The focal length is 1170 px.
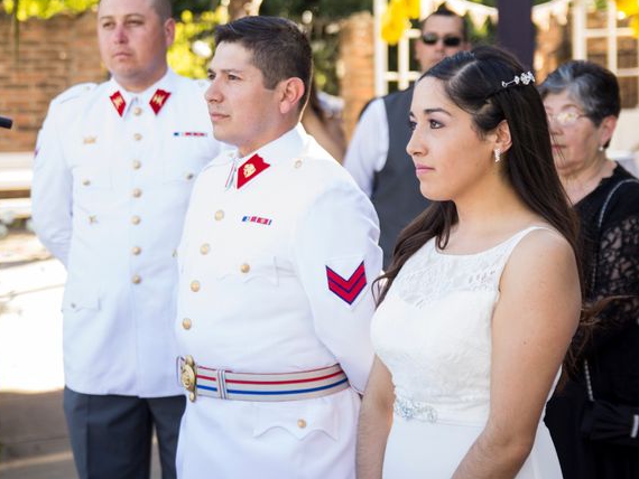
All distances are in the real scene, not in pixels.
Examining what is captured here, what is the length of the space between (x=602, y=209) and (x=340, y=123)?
2555mm

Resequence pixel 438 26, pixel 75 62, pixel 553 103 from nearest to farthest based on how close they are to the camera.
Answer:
pixel 553 103 < pixel 438 26 < pixel 75 62

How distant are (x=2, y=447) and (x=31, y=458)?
0.21 metres

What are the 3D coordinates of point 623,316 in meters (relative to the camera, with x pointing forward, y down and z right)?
(3.09, 0.20, 0.80)

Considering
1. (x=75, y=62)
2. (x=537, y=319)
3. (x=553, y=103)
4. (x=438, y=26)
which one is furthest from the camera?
(x=75, y=62)

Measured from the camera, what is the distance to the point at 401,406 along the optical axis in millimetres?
2314

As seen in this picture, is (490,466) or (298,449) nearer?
(490,466)

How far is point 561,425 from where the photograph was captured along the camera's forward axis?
317 cm

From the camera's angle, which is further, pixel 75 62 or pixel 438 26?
pixel 75 62

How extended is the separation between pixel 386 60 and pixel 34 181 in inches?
379

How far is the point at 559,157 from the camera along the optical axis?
130 inches

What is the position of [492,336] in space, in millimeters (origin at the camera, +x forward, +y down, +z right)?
(2138, 177, 316)

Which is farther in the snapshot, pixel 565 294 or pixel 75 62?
pixel 75 62

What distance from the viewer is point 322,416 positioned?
2709 millimetres

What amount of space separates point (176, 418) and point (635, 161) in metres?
2.11

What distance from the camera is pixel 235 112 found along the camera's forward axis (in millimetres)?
2813

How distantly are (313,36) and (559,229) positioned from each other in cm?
1572

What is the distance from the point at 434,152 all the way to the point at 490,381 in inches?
18.0

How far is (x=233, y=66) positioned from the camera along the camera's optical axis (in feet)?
9.26

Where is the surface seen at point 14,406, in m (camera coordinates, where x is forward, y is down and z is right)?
(5.92, 0.85, -1.55)

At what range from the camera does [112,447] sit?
3.39 meters

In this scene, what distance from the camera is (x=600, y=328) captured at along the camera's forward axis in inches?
121

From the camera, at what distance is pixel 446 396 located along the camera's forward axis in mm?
2222
